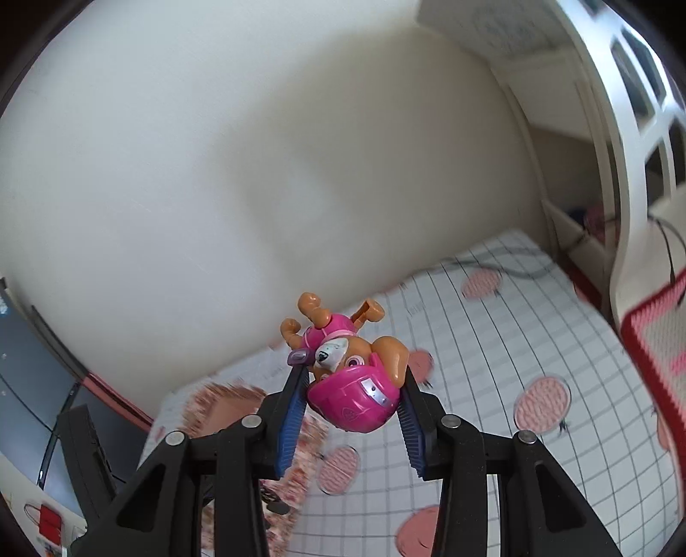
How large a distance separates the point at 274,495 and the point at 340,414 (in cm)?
19.5

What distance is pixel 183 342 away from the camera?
0.729 m

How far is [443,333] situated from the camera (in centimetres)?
35.9

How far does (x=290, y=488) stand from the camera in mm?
270

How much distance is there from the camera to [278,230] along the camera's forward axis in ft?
1.612

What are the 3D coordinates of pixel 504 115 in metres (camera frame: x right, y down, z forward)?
(0.277, -0.330, 0.316)

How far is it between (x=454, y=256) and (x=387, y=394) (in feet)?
1.394

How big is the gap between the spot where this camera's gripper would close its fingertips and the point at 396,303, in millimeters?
350

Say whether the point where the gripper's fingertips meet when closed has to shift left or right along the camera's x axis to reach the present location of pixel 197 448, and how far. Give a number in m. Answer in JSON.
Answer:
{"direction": "left", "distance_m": 0.047}

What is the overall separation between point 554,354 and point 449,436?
0.878 ft

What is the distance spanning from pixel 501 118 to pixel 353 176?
11.78 inches

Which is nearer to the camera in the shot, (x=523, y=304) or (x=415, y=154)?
(x=523, y=304)

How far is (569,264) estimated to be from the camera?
406 millimetres

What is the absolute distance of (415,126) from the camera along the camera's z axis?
0.357 metres

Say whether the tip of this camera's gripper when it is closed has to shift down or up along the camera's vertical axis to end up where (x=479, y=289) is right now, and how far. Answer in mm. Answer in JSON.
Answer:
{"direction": "up", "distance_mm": 56}

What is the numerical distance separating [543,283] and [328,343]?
0.349 m

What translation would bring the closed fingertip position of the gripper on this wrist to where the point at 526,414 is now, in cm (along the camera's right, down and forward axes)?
(18.7, 8.1, 8.4)

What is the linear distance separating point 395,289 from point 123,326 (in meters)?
0.968

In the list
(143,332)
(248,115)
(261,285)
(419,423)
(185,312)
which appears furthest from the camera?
(143,332)

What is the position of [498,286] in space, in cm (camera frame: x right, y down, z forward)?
(22.7, -2.4, 35.1)

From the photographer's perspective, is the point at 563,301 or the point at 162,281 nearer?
the point at 563,301

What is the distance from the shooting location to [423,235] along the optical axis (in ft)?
1.580

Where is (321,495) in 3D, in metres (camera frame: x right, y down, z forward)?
(-0.034, 0.252, 0.274)

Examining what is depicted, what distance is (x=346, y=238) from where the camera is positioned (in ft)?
1.631

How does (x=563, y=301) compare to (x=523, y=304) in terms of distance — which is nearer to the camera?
(x=563, y=301)

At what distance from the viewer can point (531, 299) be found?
0.980 ft

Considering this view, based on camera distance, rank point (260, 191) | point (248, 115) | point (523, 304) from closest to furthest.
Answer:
point (523, 304), point (248, 115), point (260, 191)
